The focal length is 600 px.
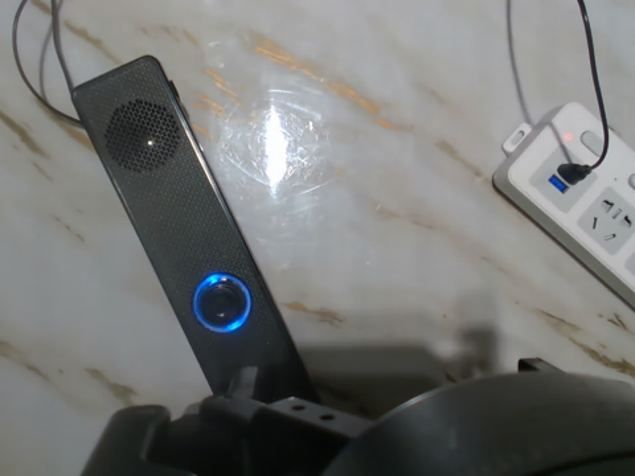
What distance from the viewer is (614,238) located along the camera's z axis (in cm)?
40.7

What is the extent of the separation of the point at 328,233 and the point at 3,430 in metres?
0.273

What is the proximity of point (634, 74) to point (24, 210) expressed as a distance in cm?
44.3

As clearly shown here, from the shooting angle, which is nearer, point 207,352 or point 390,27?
point 207,352

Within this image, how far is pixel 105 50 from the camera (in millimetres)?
419

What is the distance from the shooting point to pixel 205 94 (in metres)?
0.424

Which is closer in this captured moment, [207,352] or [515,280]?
[207,352]

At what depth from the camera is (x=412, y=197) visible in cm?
43.2

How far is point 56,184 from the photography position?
1.373 ft

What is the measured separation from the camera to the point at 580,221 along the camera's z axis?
0.407m

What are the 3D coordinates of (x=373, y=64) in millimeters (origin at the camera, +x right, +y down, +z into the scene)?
(40, -124, 429)

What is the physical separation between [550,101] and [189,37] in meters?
0.260

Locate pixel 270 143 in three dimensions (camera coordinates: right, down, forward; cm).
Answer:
(-3.4, -6.8, 42.6)

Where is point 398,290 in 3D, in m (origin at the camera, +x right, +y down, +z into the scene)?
(0.058, 0.037, 0.432)

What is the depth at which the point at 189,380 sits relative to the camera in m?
0.425

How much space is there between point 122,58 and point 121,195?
11.5cm

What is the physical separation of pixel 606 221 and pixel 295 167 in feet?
0.690

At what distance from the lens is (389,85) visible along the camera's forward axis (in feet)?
1.411

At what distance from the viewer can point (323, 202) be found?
1.406 feet

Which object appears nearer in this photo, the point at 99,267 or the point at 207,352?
the point at 207,352

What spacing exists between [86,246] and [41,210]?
0.041 m
